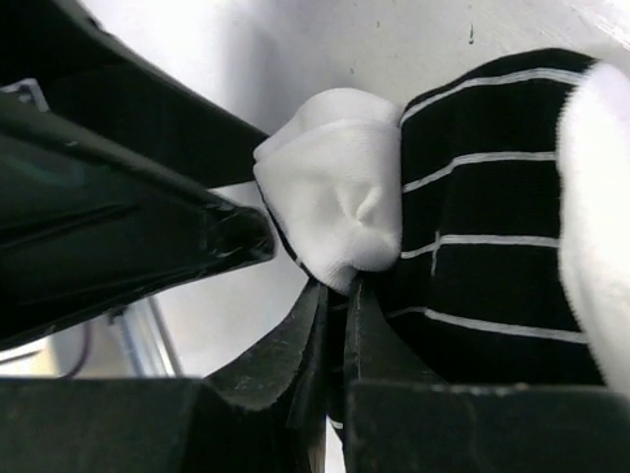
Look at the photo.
Could you estimate how far the spot at <589, 199> is from the camera? Say it as you would aloud.
Seventy-four millimetres.

the depth at the spot at <48, 230>? Say it as you would aloud.
One hundred twenty-eight millimetres.

From the camera, how far is the spot at <586, 285>? Say it as you would aloud.
Seventy-five millimetres.

Estimate how far from the lens the spot at <286, 150> is. Say it as you would aloud.
One hundred thirty-three millimetres.

Give me the depth of the spot at <544, 130>. Say it as you would aloud.
Ninety millimetres.

Could you estimate how far the spot at <199, 178> is from the camera? Say it as you would aloud.
One hundred ninety-six millimetres.

From the camera, how far is the spot at <412, 104>? Say it as you would aloud.
One hundred twenty-five millimetres.

